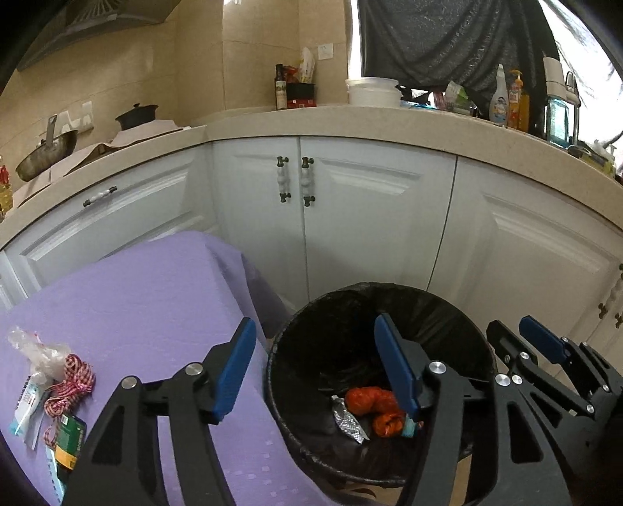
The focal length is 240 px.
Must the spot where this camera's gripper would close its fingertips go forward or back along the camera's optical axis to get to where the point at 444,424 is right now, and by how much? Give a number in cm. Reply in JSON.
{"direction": "back", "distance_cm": 8.4}

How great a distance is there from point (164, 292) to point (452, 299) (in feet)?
1.663

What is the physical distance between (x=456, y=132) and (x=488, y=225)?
6.54 inches

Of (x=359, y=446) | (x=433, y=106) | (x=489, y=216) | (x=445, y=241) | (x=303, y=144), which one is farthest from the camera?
(x=433, y=106)

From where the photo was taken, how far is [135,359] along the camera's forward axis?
15.5 centimetres

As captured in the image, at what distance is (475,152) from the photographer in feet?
0.886

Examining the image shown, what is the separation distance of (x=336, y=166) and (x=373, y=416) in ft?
1.555

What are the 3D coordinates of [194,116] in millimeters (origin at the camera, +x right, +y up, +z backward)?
(-570, 687, -872)

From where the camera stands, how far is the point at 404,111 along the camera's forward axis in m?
0.305

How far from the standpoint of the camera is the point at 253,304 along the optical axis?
47.3 cm

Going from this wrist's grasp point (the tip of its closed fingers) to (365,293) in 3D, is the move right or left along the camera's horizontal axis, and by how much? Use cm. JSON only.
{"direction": "right", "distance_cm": 7.3}

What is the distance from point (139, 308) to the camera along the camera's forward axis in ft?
0.686

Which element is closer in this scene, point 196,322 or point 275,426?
point 275,426

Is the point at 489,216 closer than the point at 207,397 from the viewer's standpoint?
No

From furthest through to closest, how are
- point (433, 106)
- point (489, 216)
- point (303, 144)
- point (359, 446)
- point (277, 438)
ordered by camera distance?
1. point (433, 106)
2. point (303, 144)
3. point (489, 216)
4. point (359, 446)
5. point (277, 438)

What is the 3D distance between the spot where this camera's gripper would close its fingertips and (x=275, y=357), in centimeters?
14.6

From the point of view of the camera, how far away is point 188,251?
1.009ft

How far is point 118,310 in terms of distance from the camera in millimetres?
203

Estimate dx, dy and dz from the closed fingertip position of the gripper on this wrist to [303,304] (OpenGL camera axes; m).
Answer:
(-0.040, -0.109, -0.670)

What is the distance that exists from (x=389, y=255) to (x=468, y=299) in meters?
0.198

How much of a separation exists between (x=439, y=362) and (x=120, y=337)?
0.263 meters

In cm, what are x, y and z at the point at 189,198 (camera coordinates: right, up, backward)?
(-43.1, 21.6, -72.0)

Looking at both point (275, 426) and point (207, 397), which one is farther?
point (275, 426)

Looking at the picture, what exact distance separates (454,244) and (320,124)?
0.346 metres

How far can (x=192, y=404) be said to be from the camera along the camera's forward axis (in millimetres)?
56

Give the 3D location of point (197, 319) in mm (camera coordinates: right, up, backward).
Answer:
(-111, -54, -202)

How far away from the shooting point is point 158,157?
56.8 centimetres
